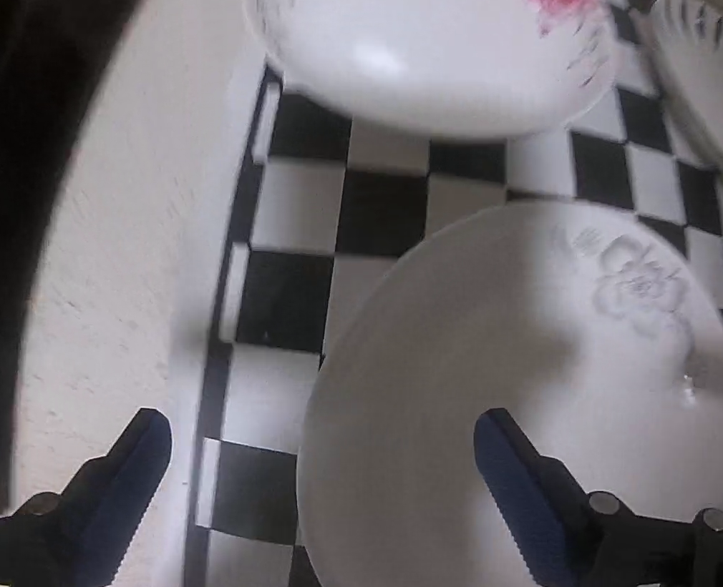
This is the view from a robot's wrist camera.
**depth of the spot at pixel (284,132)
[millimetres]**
About 214 mm.

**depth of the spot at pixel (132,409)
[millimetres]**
About 191 mm.

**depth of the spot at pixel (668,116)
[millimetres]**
About 222 mm.

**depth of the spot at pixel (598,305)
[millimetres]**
About 198 mm.

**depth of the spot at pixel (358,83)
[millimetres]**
About 220 mm.

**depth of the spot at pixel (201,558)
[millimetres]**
About 177 mm.

